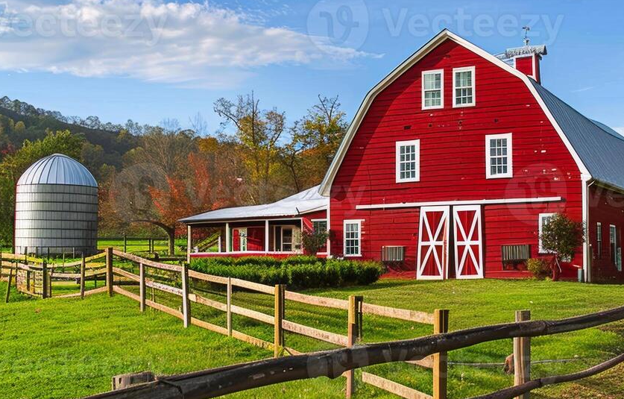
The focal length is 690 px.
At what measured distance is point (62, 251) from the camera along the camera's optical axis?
124 feet

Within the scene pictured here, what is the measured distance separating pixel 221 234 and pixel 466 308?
23246 mm

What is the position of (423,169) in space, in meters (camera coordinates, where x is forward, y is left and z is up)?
(24.45, -4.00, 1.06)

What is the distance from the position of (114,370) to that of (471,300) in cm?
889

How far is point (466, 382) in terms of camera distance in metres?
8.45

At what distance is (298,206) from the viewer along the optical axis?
102 ft

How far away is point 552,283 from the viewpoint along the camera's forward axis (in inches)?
804

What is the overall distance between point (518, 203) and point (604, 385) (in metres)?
15.1

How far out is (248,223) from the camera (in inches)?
1355

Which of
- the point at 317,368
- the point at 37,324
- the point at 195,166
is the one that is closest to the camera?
the point at 317,368

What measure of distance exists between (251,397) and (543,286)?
13.2m

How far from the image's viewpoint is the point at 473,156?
23656mm

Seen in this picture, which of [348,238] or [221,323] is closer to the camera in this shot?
[221,323]

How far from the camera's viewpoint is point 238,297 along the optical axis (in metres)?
17.4

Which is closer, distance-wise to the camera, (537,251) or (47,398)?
(47,398)

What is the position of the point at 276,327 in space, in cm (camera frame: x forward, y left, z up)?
(1024, 49, -187)

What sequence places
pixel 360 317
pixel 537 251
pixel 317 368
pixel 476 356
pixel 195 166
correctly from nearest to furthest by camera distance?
pixel 317 368 → pixel 360 317 → pixel 476 356 → pixel 537 251 → pixel 195 166

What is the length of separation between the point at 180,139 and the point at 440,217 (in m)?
48.7

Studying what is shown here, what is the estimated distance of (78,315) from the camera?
638 inches

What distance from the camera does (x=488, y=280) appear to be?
2222cm

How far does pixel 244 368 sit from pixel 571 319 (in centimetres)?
328

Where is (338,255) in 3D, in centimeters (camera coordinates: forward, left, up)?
(2589, -103, -209)
